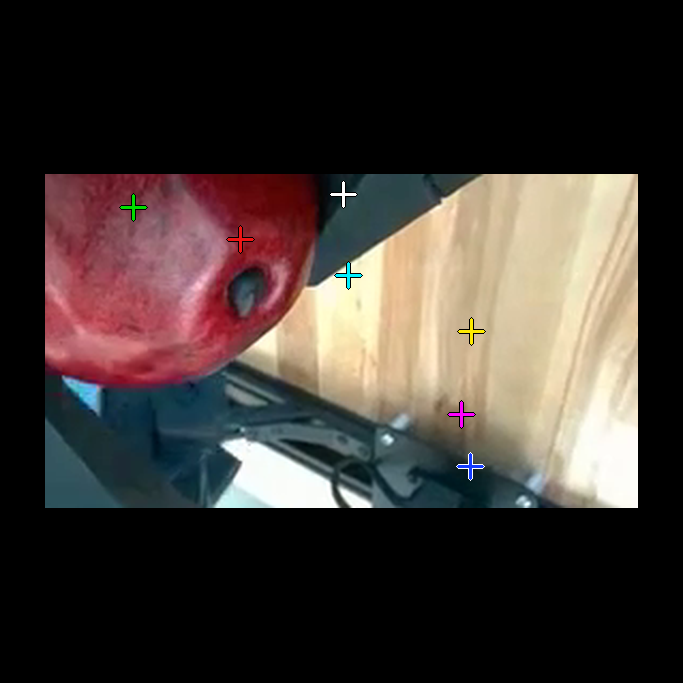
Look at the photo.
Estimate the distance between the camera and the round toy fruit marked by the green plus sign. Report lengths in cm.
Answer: About 7.5 centimetres
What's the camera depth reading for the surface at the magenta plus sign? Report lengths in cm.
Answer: About 53.0 centimetres
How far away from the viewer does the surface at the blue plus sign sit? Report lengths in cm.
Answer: About 53.1 centimetres
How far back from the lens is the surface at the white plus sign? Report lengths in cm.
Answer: About 8.0 centimetres
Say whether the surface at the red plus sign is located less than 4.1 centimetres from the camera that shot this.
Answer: No
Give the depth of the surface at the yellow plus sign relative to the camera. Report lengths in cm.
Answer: About 48.7 centimetres
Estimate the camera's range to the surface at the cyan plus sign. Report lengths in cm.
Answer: About 52.2 centimetres
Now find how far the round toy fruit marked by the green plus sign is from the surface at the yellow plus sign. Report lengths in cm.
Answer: About 42.5 centimetres
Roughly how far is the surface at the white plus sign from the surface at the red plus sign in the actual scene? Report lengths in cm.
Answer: About 1.3 centimetres
